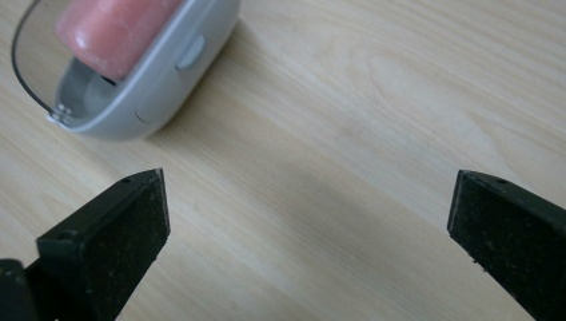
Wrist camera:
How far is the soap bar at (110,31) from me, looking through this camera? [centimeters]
Approx. 13.1 centimeters
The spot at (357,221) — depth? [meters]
Approx. 0.170 meters
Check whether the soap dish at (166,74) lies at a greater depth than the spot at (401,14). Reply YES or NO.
NO
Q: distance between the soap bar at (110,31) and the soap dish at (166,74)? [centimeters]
Approx. 3.0 centimeters
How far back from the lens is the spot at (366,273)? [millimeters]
Approx. 166 millimeters
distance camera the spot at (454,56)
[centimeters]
Approx. 18.1 centimeters
